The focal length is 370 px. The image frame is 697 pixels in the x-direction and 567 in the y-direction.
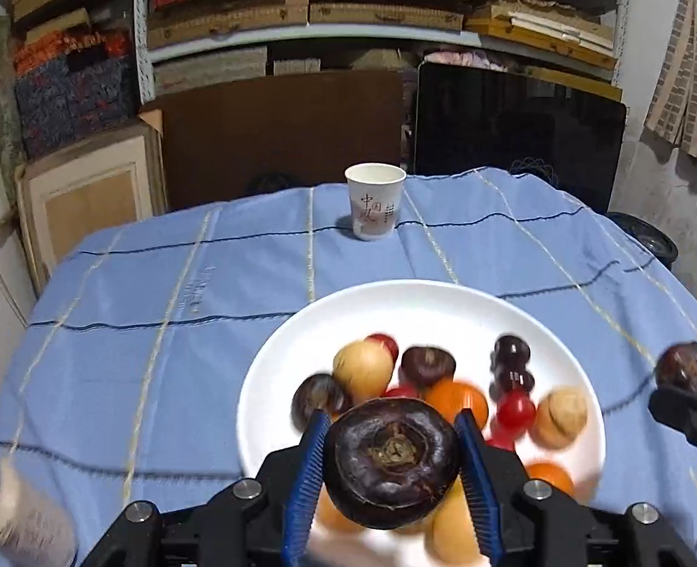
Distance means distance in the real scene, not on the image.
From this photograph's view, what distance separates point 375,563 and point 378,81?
4.209 ft

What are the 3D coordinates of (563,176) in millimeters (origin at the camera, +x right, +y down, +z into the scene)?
(875, -476, 1313)

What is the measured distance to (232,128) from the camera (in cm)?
111.6

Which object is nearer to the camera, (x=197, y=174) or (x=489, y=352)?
(x=489, y=352)

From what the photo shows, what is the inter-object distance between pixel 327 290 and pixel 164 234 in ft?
0.965

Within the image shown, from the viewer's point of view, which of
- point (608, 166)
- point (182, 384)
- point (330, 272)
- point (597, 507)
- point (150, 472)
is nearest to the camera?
point (597, 507)

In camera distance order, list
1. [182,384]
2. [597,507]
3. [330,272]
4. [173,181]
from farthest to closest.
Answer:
[173,181], [330,272], [182,384], [597,507]

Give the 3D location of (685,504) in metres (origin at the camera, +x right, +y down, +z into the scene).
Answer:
(0.260, 0.165, 0.156)

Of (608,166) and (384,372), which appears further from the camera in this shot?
(608,166)

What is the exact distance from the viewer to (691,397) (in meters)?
0.091

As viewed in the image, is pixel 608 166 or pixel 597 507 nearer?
pixel 597 507

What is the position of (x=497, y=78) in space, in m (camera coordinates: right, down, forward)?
(0.488, -0.733, 1.075)

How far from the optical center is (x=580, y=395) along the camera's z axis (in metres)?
0.213

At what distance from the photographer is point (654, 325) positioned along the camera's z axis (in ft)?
1.032

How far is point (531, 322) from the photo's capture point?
0.288m

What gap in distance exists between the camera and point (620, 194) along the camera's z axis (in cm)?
139.0

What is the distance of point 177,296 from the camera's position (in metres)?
0.383

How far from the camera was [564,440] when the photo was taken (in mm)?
205

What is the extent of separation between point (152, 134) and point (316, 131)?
1.815 ft

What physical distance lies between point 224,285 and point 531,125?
4.200 ft

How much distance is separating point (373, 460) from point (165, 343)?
0.972 ft

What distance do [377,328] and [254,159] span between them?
103.5 cm

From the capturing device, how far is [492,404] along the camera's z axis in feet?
0.833
